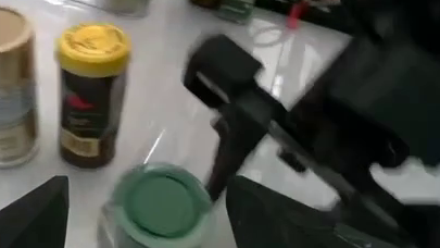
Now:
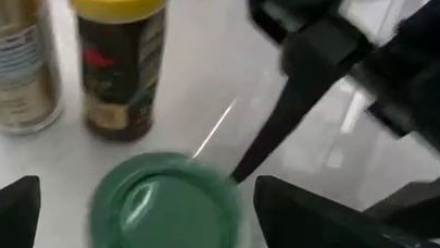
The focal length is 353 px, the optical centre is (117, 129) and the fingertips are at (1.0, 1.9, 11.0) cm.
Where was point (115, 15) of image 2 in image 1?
[95, 71]
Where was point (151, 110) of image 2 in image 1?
[115, 142]
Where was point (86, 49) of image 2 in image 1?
[67, 96]
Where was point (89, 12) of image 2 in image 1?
[75, 69]
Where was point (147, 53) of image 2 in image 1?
[115, 99]
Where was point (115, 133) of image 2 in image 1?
[88, 161]
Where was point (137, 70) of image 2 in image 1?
[108, 112]
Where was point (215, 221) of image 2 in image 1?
[185, 204]
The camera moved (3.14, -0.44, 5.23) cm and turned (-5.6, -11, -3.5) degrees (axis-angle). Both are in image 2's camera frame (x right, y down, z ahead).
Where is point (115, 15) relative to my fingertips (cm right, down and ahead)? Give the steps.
Same point in image 1: (95, 71)
Lens distortion: small
Without the rotation = (95, 71) rotated by (5.6, 11, 3.5) degrees = (168, 35)
Parallax in x = 168 - 115 = 53 px
Pixels from centre = 168 - 117 = 51 px
Depth = (focal length * move right - pixels from centre * move ahead) / parallax = (353 * 3.14 - 51 * 5.23) / 53 = (1108.42 - 266.73) / 53 = 841.69 / 53 = 15.9 cm
Right of the camera = (x - centre x) * depth / focal length = (115 - 117) * 15.9 / 353 = -0.1 cm
Down from the camera = (y - centre y) * depth / focal length = (15 - 129) * 15.9 / 353 = -5.1 cm
Offset = (right, down, depth) - fingertips = (-0.1, -5.1, 15.9) - (1.0, 1.9, 11.0) = (-1.1, -7.0, 4.9) cm
Would the fingertips close on that exact spot? no
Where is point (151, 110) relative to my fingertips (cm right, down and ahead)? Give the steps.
Same point in image 1: (115, 142)
Lens distortion: small
Without the rotation = (115, 142) rotated by (5.6, 11, 3.5) degrees = (184, 109)
Parallax in x = 184 - 151 = 33 px
Pixels from centre = 184 - 117 = 67 px
Depth = (focal length * move right - pixels from centre * move ahead) / parallax = (353 * 3.14 - 67 * 5.23) / 33 = (1108.42 - 350.41) / 33 = 758.01 / 33 = 23.0 cm
Right of the camera = (x - centre x) * depth / focal length = (151 - 117) * 23.0 / 353 = 2.2 cm
Down from the camera = (y - centre y) * depth / focal length = (110 - 129) * 23.0 / 353 = -1.2 cm
Offset = (right, down, depth) - fingertips = (2.2, -1.2, 23.0) - (1.0, 1.9, 11.0) = (1.2, -3.1, 12.0) cm
Would the fingertips close on that exact spot? no
